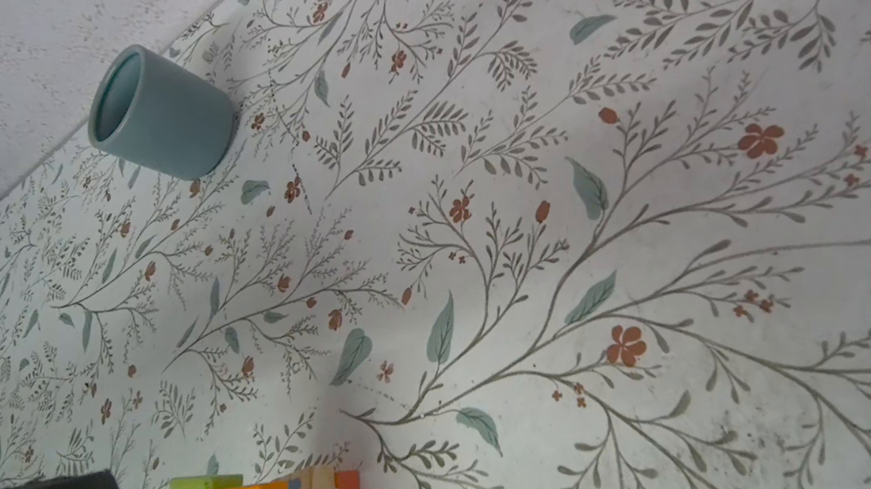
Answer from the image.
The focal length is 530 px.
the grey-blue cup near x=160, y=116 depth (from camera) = 37.3 centimeters
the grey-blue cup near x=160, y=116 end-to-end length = 10.4 centimeters
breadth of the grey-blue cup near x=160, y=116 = 7.1 centimeters
